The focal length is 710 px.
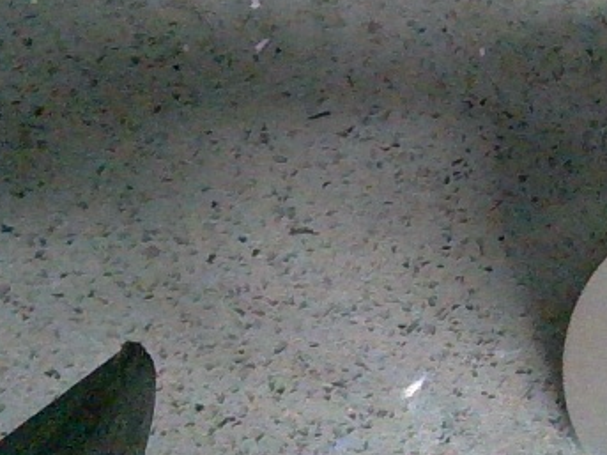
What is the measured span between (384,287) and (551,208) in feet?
0.17

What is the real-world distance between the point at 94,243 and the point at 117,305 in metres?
0.02

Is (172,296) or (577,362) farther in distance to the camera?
(172,296)

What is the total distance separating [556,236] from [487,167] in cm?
2.7

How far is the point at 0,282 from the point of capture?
0.651ft

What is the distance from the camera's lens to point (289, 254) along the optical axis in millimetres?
193

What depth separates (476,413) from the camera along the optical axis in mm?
188

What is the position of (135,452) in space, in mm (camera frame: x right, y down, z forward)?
(-22, 30, 98)

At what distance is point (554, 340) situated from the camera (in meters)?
0.19

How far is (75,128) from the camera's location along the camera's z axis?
0.20m

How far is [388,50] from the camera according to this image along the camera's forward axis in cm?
19.1

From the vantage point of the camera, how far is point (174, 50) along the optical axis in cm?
19.6

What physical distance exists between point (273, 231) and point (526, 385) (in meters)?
0.08

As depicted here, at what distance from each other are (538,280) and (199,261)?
92mm

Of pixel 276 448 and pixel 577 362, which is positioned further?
pixel 276 448

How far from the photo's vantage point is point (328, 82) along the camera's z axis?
19.2cm

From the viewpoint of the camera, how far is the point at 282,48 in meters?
0.19

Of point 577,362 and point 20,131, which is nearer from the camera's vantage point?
point 577,362

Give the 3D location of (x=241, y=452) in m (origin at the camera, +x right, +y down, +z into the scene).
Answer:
(-0.016, 0.061, 0.193)

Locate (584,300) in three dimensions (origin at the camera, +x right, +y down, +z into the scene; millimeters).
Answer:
(73, 19, 177)

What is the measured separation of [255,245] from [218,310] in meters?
0.02
